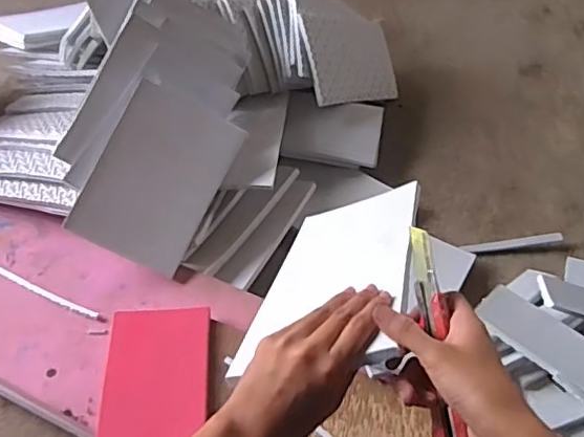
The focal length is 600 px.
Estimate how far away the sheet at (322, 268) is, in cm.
54.3
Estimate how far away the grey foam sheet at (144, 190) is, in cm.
95.0
